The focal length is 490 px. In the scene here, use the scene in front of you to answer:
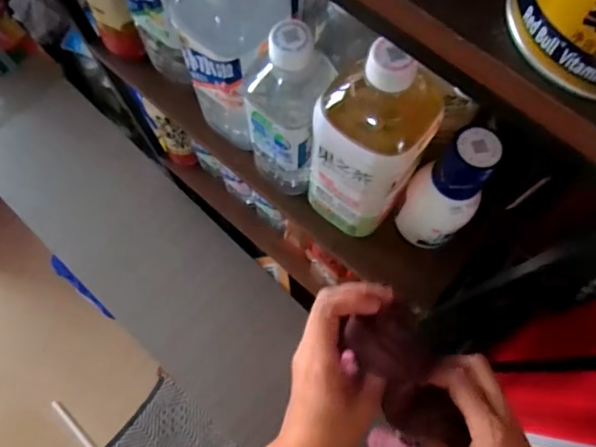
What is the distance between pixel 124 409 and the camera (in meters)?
1.305

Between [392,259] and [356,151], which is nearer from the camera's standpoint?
[356,151]

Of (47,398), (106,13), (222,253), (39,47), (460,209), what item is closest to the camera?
(460,209)

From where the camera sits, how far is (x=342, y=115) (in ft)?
1.110

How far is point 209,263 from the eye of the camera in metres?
0.956

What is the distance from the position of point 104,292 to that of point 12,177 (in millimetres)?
287

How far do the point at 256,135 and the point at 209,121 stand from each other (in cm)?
9.8

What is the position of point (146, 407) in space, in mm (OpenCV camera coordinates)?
(-320, 387, 1024)

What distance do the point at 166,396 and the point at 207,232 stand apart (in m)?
0.366

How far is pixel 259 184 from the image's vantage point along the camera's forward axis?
0.502 meters

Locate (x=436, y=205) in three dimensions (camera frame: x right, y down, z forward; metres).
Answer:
(0.115, -0.015, 0.402)

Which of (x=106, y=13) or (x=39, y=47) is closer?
(x=106, y=13)

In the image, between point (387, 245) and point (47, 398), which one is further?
point (47, 398)

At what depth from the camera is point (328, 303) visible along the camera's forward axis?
35.4cm

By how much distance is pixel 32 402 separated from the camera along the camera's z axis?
1337 mm

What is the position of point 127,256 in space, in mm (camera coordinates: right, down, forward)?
(-347, 66, 987)

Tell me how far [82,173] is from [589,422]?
3.015 feet

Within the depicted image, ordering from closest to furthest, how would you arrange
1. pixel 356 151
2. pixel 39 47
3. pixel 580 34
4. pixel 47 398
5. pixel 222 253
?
pixel 580 34 → pixel 356 151 → pixel 222 253 → pixel 39 47 → pixel 47 398

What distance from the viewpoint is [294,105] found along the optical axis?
1.180 ft

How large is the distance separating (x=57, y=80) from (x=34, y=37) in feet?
0.357

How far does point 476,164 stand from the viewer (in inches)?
13.34

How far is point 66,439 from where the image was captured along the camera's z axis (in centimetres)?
129.9

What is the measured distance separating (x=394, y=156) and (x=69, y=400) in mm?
1309
